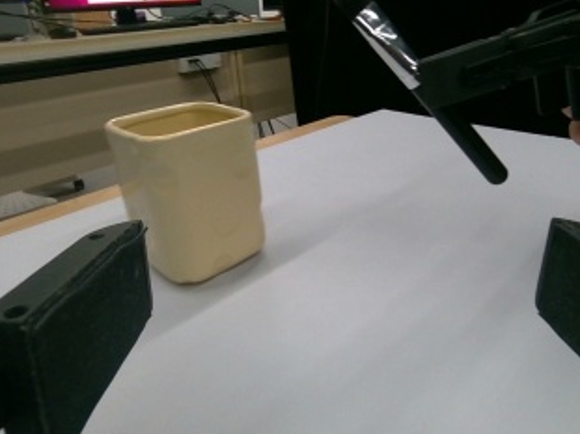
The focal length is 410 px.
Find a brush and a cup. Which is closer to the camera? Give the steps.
Brush: at (485, 161), depth ≈ 21.4 cm
Cup: at (181, 144), depth ≈ 23.7 cm
Comparison: 21.4 < 23.7
Closer to the camera: brush
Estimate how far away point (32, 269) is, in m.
0.319
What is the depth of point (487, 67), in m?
0.189
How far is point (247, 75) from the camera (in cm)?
166.3
